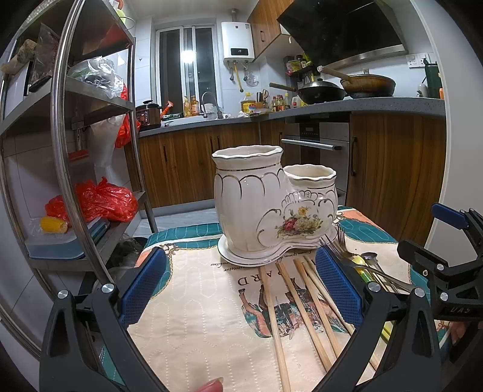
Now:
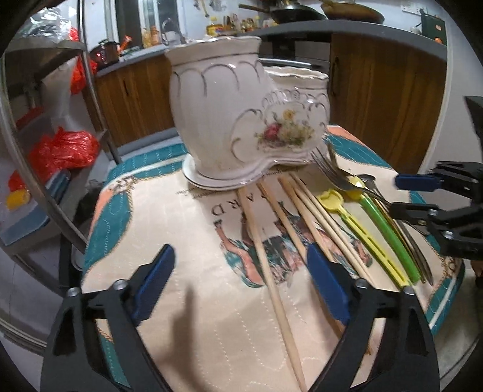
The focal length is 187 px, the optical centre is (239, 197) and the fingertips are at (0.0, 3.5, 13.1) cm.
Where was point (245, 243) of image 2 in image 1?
[261, 306]
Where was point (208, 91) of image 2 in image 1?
[242, 194]
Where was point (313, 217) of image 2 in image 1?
[317, 290]
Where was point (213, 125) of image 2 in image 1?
[245, 220]
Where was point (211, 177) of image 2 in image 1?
[240, 256]
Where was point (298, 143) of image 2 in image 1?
[310, 231]
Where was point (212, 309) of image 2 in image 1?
[228, 349]
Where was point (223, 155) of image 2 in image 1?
[251, 241]
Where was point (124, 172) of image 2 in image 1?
[167, 239]
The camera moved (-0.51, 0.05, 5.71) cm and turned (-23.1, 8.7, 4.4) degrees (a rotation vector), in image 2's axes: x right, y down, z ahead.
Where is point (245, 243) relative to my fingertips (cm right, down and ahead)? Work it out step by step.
Same point in image 1: (261, 306)
Lens distortion: too large to triangulate
Depth by eye ≈ 15.5 cm
Right of the camera = (x - centre x) · depth / focal length = (245 - 239) · 15.5 / 187 = 0.5 cm
Down from the camera = (y - centre y) · depth / focal length = (243 - 197) · 15.5 / 187 = 3.8 cm
Offset = (right, down, depth) - fingertips = (0.5, 3.8, 15.5) - (0.0, 3.5, 13.1) = (0.5, 0.3, 2.4) cm
Between the fingers? no
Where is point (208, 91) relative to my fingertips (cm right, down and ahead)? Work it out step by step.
Same point in image 1: (242, 194)
Lens distortion: too large to triangulate
Depth by eye ≈ 11.8 cm
Right of the camera ≈ -2.2 cm
Down from the camera ≈ -7.7 cm
Offset = (right, down, depth) - fingertips = (-2.2, -7.7, 11.8) - (0.0, 3.5, 13.1) = (-2.2, -11.2, -1.3) cm
Between the fingers? no
